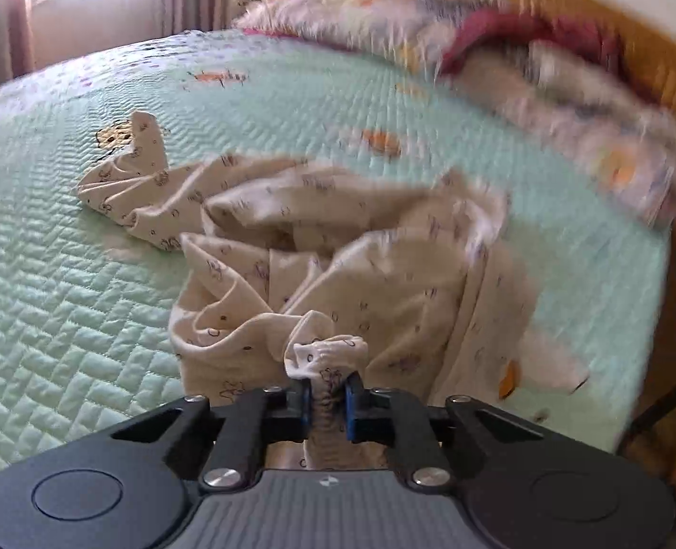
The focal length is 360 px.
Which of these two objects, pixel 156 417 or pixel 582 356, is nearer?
pixel 156 417

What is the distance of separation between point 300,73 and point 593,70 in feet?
2.287

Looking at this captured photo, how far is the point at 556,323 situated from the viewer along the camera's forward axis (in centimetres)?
25.3

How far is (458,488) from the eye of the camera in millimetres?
57

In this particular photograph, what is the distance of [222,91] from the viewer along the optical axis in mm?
538

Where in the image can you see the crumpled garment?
[348,247]

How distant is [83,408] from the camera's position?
14.8 centimetres

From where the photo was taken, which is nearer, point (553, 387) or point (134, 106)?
point (553, 387)

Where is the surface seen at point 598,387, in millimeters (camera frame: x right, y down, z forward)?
(204, 84, 213)

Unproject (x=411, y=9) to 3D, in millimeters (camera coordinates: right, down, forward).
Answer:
(214, -759, 797)

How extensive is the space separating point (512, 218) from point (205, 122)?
400mm

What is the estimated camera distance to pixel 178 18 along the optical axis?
5.511 ft

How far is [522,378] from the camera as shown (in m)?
0.207

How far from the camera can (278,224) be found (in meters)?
0.226

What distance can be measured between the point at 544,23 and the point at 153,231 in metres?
1.014

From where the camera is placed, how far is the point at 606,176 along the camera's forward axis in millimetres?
522

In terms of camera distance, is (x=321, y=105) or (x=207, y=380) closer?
(x=207, y=380)

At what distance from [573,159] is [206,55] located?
92.4 cm
